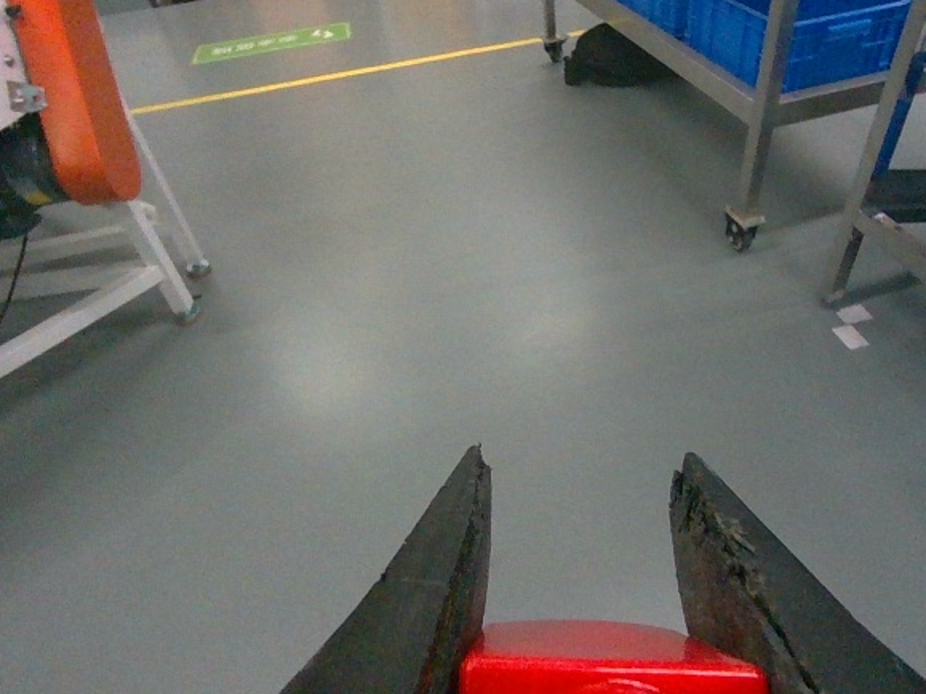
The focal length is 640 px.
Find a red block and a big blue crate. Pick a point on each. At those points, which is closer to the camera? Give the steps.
Red block: pixel (552, 654), depth ≈ 7.6 cm
Big blue crate: pixel (851, 21), depth ≈ 136.3 cm
Comparison: 7.6 < 136.3
Answer: red block
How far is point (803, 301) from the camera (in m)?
1.499
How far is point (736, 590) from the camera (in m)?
0.074
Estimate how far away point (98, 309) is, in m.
1.425
